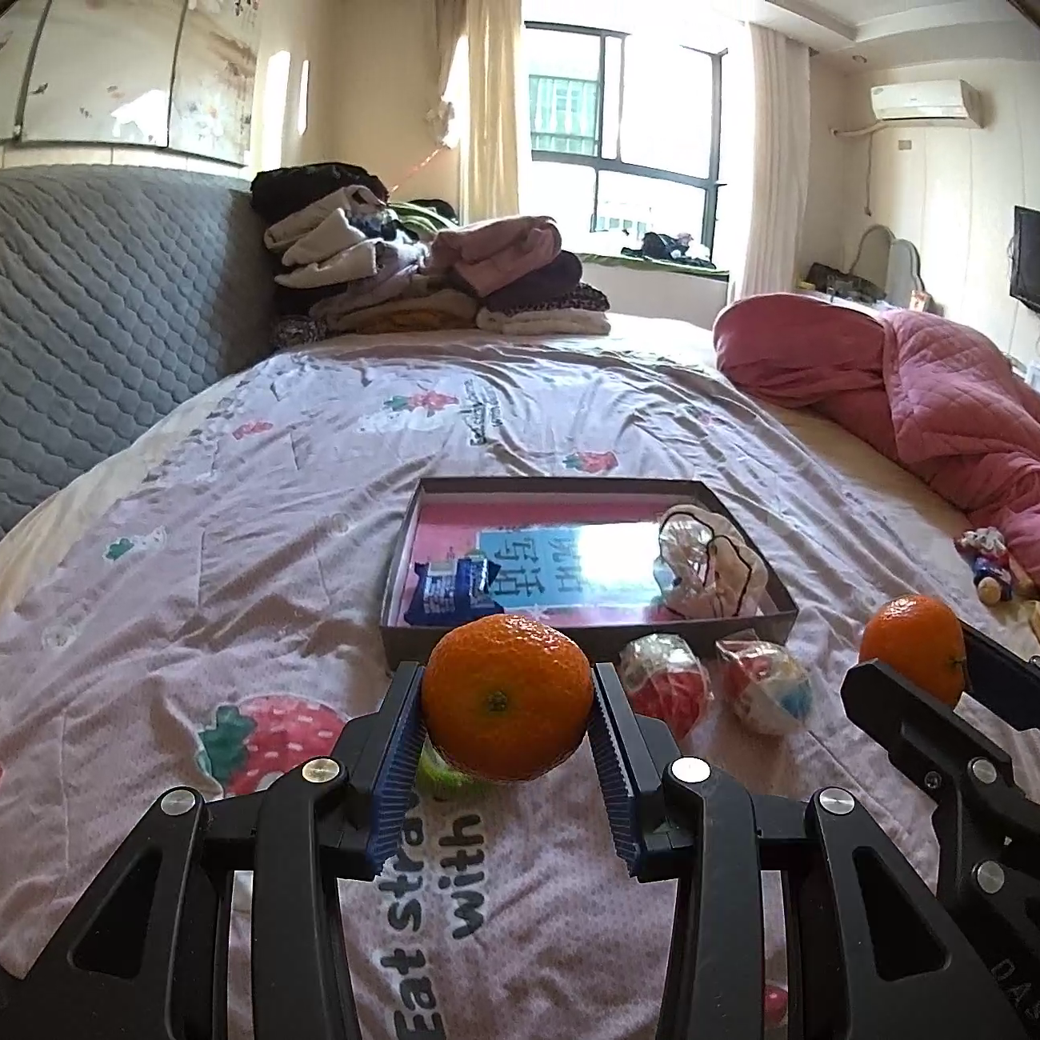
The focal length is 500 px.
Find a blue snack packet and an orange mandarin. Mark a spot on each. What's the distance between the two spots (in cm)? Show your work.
Blue snack packet: at (452, 589), depth ≈ 34.5 cm
Orange mandarin: at (508, 697), depth ≈ 9.9 cm
Offset across the image ≈ 4.1 cm
Depth offset = 34.5 - 9.9 = 24.6 cm
Straight-line distance = √(offset across the image² + depth offset²) = √(4.1² + 24.6²) = 24.9 cm
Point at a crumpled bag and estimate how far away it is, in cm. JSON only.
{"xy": [712, 573], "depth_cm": 36.3}
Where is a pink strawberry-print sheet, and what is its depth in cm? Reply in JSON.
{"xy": [200, 561], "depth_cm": 39.3}
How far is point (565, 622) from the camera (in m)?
0.35
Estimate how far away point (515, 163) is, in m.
2.04
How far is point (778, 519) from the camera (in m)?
0.48
